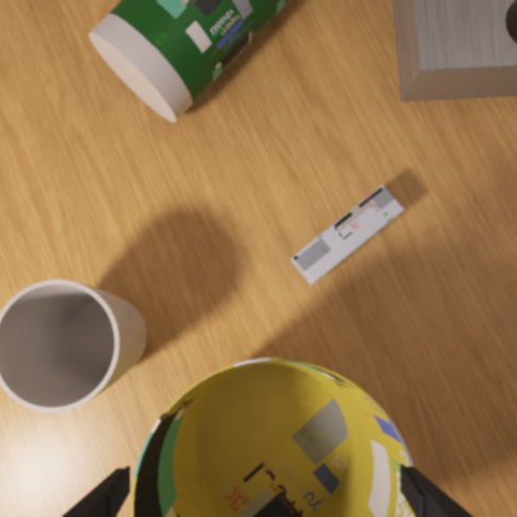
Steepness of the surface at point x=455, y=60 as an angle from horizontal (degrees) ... 0
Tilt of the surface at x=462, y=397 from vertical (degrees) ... 90
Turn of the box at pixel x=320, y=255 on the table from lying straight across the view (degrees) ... 39
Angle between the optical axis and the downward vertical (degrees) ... 7
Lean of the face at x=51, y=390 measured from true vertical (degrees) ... 4
